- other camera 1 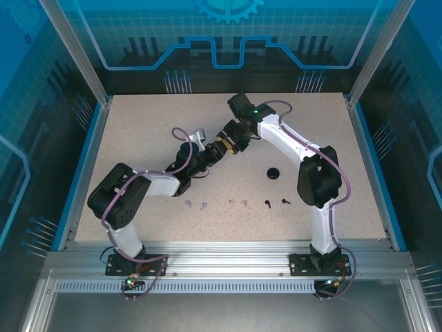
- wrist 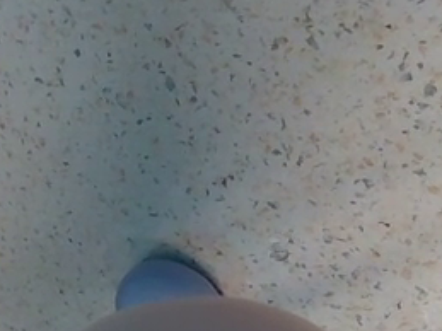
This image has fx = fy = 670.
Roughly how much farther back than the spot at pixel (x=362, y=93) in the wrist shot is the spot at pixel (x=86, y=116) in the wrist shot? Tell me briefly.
5.8cm more distance.
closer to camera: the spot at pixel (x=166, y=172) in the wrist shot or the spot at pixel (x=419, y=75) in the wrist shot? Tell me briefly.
the spot at pixel (x=419, y=75) in the wrist shot
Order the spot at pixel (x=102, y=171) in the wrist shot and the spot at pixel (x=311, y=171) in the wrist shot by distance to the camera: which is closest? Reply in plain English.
The spot at pixel (x=311, y=171) in the wrist shot, it seems.
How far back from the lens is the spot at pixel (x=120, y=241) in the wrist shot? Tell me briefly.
Estimated at 28.0cm.
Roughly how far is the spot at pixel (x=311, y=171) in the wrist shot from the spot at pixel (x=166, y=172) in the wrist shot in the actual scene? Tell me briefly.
5.8cm
